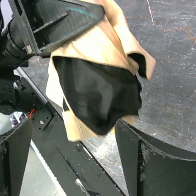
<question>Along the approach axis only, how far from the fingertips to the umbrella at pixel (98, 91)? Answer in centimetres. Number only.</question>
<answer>3.1</answer>
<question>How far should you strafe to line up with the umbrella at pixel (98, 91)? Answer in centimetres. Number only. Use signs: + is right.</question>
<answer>+2.4</answer>
